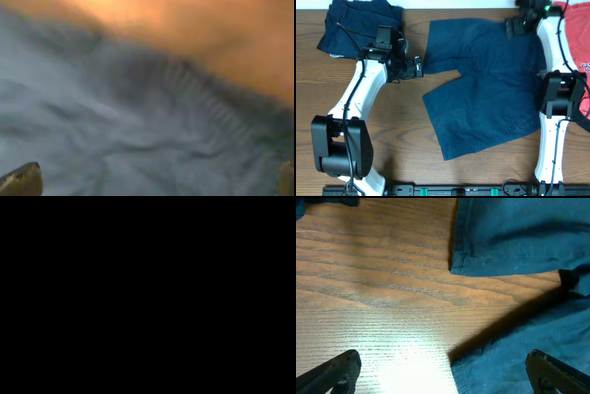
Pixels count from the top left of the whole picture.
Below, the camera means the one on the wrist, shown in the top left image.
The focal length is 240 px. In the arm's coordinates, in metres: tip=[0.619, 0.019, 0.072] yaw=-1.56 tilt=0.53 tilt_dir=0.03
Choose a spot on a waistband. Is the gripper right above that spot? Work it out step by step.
Waistband: at (203, 99)
Spot straight below the gripper: (159, 151)
Error right in the picture: about 0.032 m
Error up in the picture: about 0.037 m
Picture right, in the arm's axes = (cos(yaw), sin(yaw)) = (cos(-1.56), sin(-1.56)) = (0.011, -1.000)
Picture up, in the arm's axes = (-sin(yaw), cos(yaw)) = (1.000, 0.011)
Move = error right * picture right + error up * picture up = 0.032 * (0.011, -1.000) + 0.037 * (1.000, 0.011) = (0.037, -0.032) m
New position = tip + move = (0.619, 0.019) + (0.037, -0.032) = (0.656, -0.013) m
Distance to move = sqrt(0.037^2 + (-0.032)^2) = 0.049 m
Lined up (within 0.02 m)? 0.049 >= 0.02, so no
